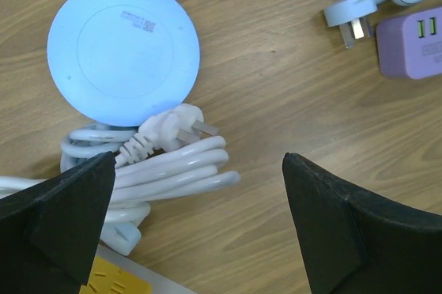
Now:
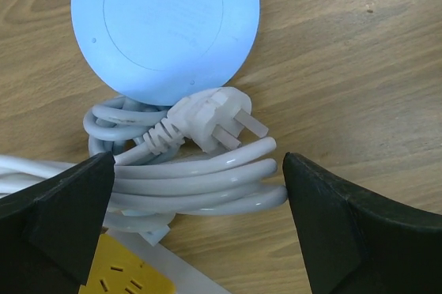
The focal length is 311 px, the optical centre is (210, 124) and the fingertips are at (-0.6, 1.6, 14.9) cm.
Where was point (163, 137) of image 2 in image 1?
[137, 147]
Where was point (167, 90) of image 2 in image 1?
[134, 113]
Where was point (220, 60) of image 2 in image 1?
[173, 88]
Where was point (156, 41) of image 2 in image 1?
[122, 75]
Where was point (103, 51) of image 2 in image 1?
[78, 85]
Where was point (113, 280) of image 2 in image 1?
[99, 284]
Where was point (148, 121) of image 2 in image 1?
[122, 138]
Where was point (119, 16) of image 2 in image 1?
[91, 58]
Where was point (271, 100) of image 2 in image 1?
[212, 119]
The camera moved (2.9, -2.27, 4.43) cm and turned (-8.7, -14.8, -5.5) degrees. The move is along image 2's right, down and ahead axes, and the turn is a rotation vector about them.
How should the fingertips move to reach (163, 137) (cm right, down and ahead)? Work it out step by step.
Match in image 1: (137, 147)
Lens distortion: small
Corrected for the turn = (137, 147) rotated by (8.7, 14.8, 5.5) degrees = (219, 96)
Parallax in x = 219 − 163 = 56 px
Pixels from centre = 219 − 210 = 9 px
Depth = (focal length × move right − pixels from centre × move ahead) / parallax = (311 × 2.9 − 9 × 4.43) / 56 = (901.9 − 39.87) / 56 = 862.03 / 56 = 15.4 cm
Right of the camera = (x − centre x) × depth / focal length = (163 − 210) × 15.4 / 311 = -2.3 cm
Down from the camera = (y − centre y) × depth / focal length = (137 − 124) × 15.4 / 311 = 0.6 cm
From the fingertips = (right, down, depth) − fingertips = (-2.3, 0.6, 15.4) − (-0.6, 1.6, 14.9) = (-1.7, -1.0, 0.5) cm
Would the fingertips close on that exact spot? maybe
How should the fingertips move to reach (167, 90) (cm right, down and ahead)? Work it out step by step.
Match in image 1: (134, 113)
Lens distortion: small
Corrected for the turn = (134, 113) rotated by (8.7, 14.8, 5.5) degrees = (219, 63)
Parallax in x = 219 − 167 = 52 px
Pixels from centre = 219 − 210 = 9 px
Depth = (focal length × move right − pixels from centre × move ahead) / parallax = (311 × 2.9 − 9 × 4.43) / 52 = (901.9 − 39.87) / 52 = 862.03 / 52 = 16.6 cm
Right of the camera = (x − centre x) × depth / focal length = (167 − 210) × 16.6 / 311 = -2.3 cm
Down from the camera = (y − centre y) × depth / focal length = (90 − 124) × 16.6 / 311 = -1.8 cm
From the fingertips = (right, down, depth) − fingertips = (-2.3, -1.8, 16.6) − (-0.6, 1.6, 14.9) = (-1.7, -3.4, 1.7) cm
Would the fingertips close on that exact spot? no
